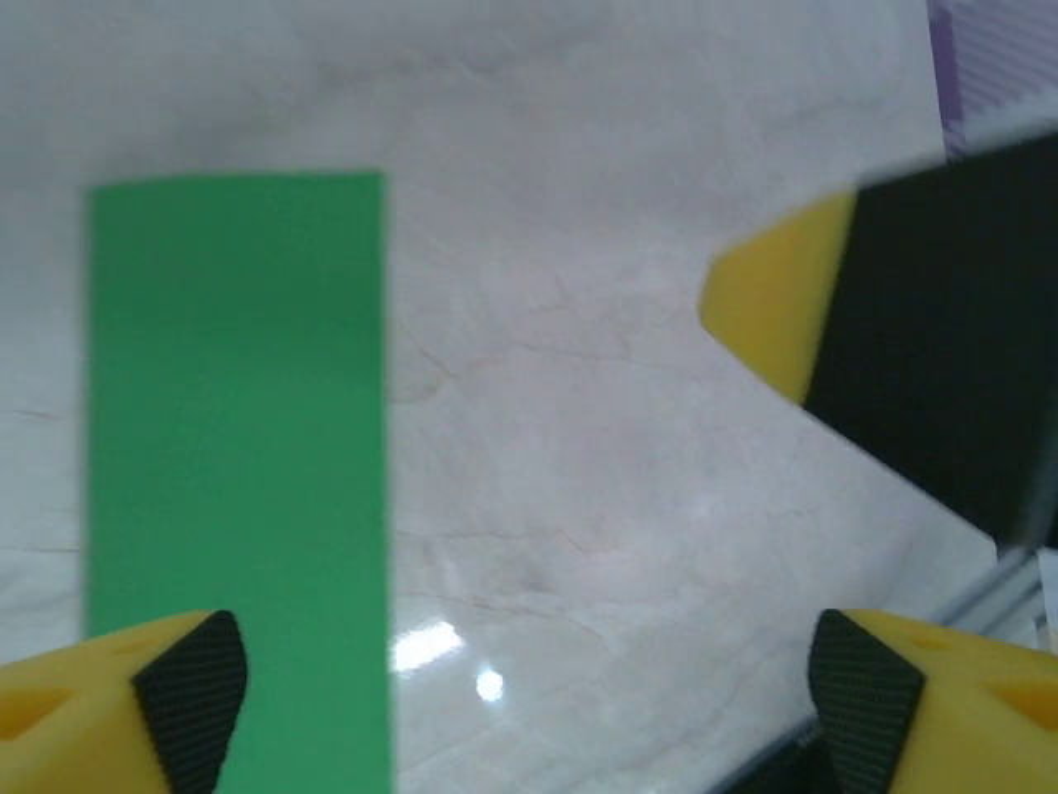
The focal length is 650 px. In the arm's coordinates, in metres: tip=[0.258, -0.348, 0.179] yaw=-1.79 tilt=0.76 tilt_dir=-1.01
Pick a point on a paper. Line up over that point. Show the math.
Paper: at (240, 449)
Spot straight below the gripper: (265, 521)
Gap right in the image ≈ -0.008 m
Gap up in the image ≈ 0.026 m
Image right, in the arm's axes = (cos(yaw), sin(yaw)) = (cos(-1.79), sin(-1.79)) = (-0.217, -0.976)
Image up, in the arm's axes = (-sin(yaw), cos(yaw)) = (0.976, -0.217)
Move = gap right × image right + gap up × image up = -0.008 × (-0.217, -0.976) + 0.026 × (0.976, -0.217) = (0.027, 0.002) m
Target = tip + move = (0.258, -0.348) + (0.027, 0.002) = (0.285, -0.346) m
Length of the move = √(0.027² + 0.002²) = 0.027 m
Lined up before moving (within 0.02 m)? 0.027 ≥ 0.02, so no
